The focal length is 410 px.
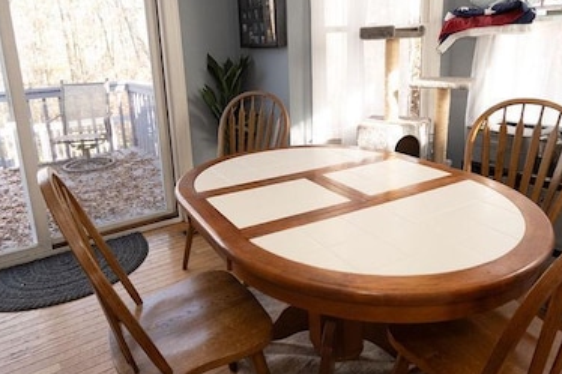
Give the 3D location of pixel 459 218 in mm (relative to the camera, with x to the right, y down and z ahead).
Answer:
(523, 88, 1215)

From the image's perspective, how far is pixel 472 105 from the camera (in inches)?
105

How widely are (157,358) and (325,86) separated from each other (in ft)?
6.65

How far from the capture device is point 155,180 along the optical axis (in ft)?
11.5

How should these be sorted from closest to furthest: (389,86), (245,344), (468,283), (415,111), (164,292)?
(468,283), (245,344), (164,292), (389,86), (415,111)

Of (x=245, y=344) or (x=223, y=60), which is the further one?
(x=223, y=60)

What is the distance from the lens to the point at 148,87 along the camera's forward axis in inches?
119

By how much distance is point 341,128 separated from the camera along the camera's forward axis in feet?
9.13

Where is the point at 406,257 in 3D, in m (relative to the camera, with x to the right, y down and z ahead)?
(0.31, 0.17, 1.03)

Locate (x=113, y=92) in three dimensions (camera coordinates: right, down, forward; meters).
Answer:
(-1.28, -0.73, 3.09)

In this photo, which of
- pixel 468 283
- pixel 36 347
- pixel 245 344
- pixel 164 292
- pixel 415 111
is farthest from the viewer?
pixel 415 111

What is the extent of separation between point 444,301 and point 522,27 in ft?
6.06

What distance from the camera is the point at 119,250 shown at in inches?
110

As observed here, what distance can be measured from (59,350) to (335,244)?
153 centimetres

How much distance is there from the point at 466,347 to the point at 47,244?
2564 mm

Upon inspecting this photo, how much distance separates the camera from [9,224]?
3.09 metres

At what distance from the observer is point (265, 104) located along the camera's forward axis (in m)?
2.80

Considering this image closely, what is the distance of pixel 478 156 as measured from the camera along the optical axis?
237cm

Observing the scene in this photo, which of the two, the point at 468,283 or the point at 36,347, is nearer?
the point at 468,283

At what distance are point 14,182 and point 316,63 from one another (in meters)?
2.70

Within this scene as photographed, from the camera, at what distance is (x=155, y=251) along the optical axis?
277 cm

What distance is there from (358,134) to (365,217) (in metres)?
1.46

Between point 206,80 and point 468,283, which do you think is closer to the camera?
point 468,283
